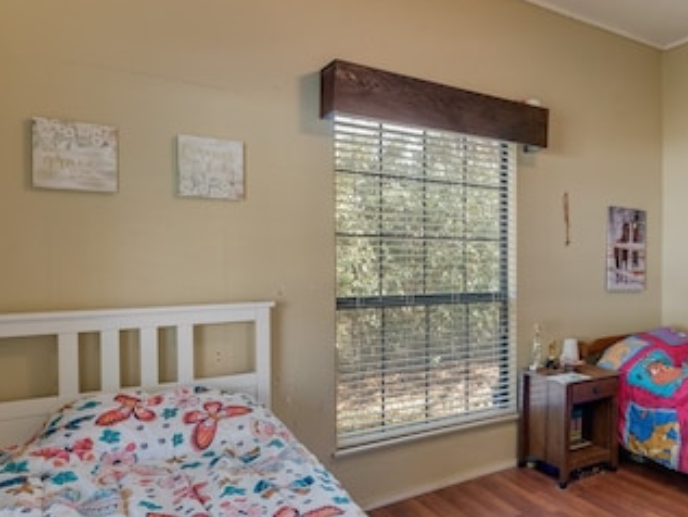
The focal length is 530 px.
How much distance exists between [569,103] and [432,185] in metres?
1.23

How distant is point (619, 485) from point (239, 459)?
82.1 inches

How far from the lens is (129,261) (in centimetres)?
235

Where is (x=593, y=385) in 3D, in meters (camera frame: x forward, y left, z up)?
(2.79, -1.43, -0.73)

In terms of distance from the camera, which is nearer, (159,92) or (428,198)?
(159,92)

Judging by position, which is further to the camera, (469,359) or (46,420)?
(469,359)

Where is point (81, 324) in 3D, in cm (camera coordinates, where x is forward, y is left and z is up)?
(222, 92, -25)

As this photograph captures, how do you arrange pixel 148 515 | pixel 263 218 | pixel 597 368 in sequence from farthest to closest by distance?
pixel 597 368 → pixel 263 218 → pixel 148 515

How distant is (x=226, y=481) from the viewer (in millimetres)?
1710

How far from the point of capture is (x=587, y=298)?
327cm

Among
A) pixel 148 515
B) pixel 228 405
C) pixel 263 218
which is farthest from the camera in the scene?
pixel 263 218

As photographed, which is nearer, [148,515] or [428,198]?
[148,515]

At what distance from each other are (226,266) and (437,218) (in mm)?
1102

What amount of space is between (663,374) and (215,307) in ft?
7.83

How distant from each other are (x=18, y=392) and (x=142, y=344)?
0.41m

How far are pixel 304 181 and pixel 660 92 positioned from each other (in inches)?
113

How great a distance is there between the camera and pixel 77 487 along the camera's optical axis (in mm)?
1735

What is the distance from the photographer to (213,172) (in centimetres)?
246

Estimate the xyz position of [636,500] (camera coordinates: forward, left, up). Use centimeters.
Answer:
(247, -152, -126)

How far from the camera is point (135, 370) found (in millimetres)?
2316

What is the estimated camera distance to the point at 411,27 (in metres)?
2.87

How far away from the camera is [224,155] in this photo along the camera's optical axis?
2.48m

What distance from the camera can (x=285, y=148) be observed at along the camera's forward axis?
8.50 ft
